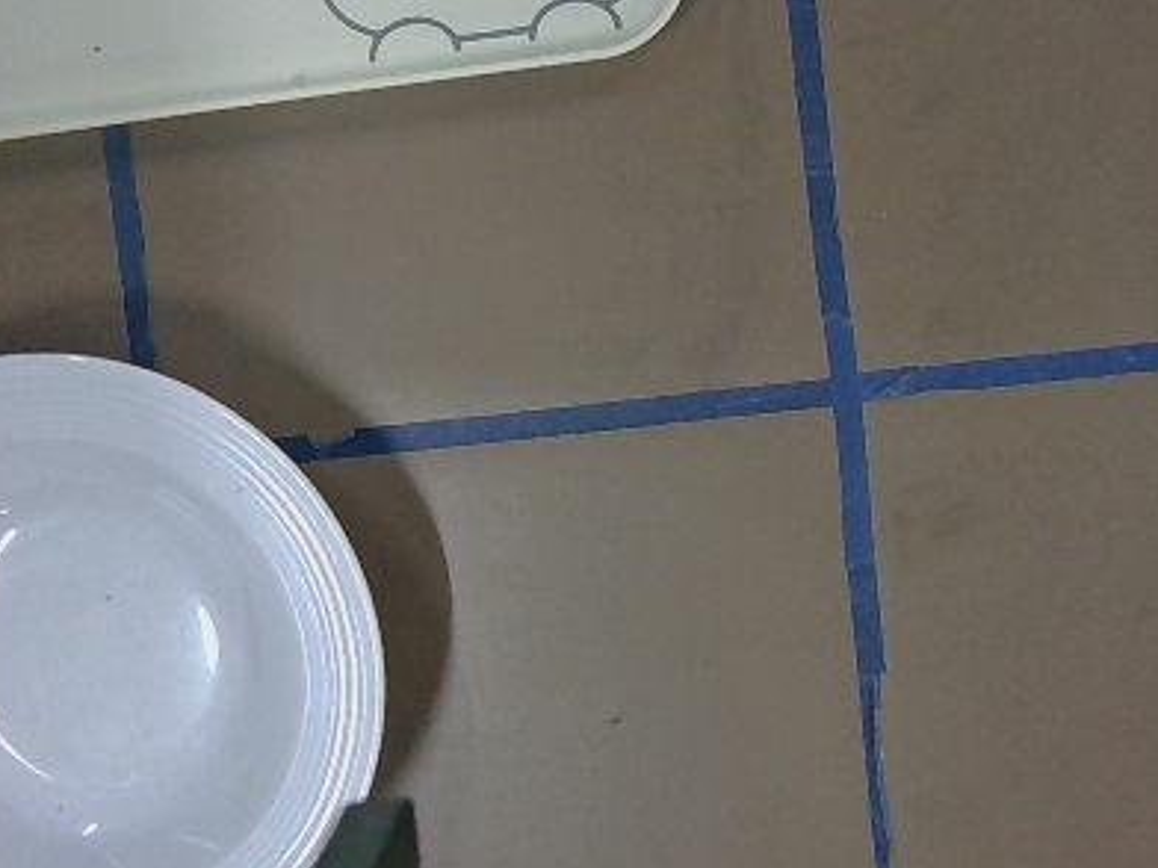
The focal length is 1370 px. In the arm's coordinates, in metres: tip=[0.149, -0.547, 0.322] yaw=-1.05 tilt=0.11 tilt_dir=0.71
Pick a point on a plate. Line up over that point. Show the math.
Plate: at (81, 674)
Going straight down, the gripper lands at: (786, 490)
Offset right in the picture ≈ -0.255 m
Offset up in the picture ≈ -0.060 m
Picture right, in the arm's axes = (cos(yaw), sin(yaw)) = (cos(-1.05), sin(-1.05)) = (0.498, -0.867)
Picture up, in the arm's axes = (-sin(yaw), cos(yaw)) = (0.867, 0.498)
Move = offset right * picture right + offset up * picture up = -0.255 * (0.498, -0.867) + (-0.060) * (0.867, 0.498) = (-0.179, 0.191) m
New position = tip + move = (0.149, -0.547) + (-0.179, 0.191) = (-0.030, -0.356) m
Distance to move = sqrt((-0.179)^2 + 0.191^2) = 0.262 m
Lined up before moving (within 0.02 m)? 0.262 >= 0.02, so no
